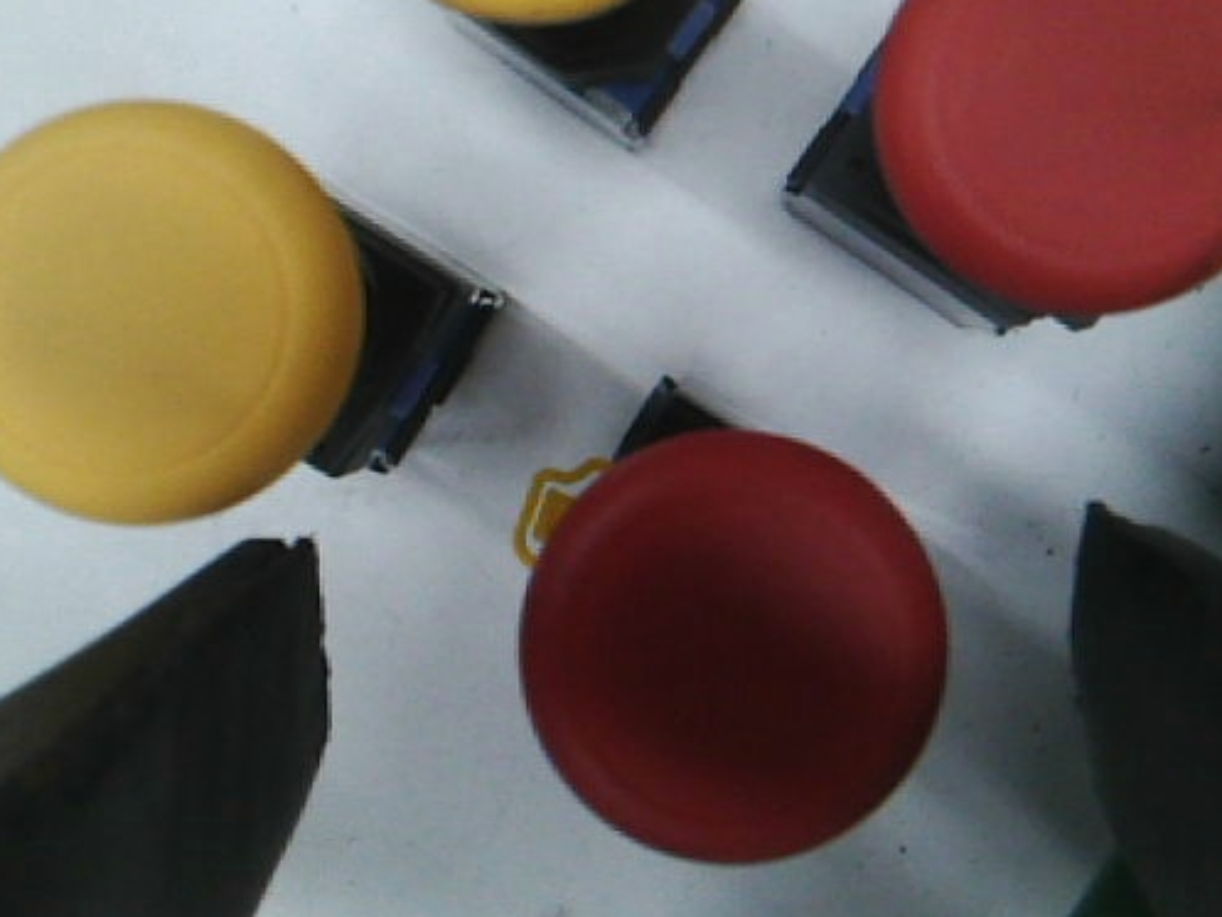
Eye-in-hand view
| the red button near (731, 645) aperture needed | 3.8 centimetres |
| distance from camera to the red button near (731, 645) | 10.6 centimetres |
